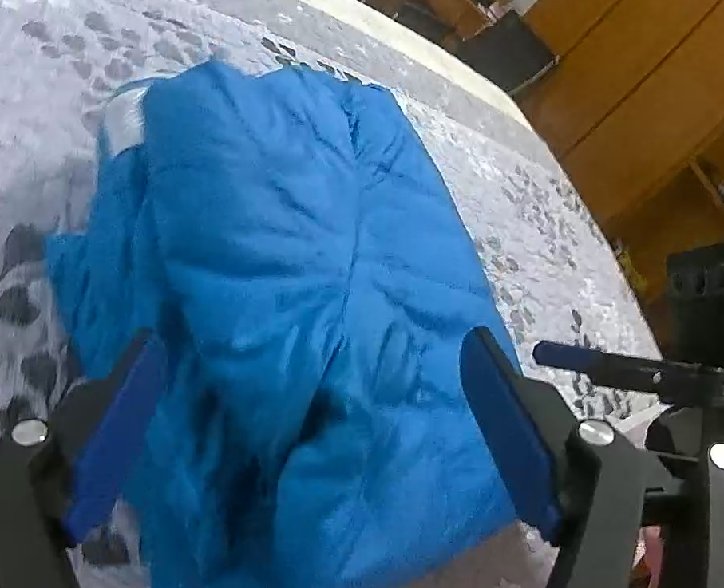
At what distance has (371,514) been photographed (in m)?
0.149

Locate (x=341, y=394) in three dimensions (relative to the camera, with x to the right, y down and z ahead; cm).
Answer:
(-0.6, 3.1, 15.0)

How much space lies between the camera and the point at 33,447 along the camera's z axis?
2.72 inches

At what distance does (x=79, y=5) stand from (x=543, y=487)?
17.25 inches

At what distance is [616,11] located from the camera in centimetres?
164.9

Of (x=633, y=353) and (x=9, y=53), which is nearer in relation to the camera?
(x=9, y=53)

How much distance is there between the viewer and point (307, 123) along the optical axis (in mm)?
215

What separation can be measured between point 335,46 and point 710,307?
1.694 ft

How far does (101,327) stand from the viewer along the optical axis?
18.1 cm

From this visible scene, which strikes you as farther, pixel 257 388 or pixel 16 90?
pixel 16 90

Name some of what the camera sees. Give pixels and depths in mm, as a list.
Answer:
- blue padded jacket [287,296]: 158 mm

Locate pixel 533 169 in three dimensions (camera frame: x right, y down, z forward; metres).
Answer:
(0.316, -0.216, 0.837)

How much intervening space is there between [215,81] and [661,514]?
0.643 ft

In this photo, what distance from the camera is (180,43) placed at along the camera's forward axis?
0.368 meters

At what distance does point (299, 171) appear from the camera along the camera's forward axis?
7.20 inches

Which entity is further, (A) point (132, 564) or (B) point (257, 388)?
(A) point (132, 564)

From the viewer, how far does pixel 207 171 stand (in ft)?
0.520

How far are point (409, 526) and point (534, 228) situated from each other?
57.8cm
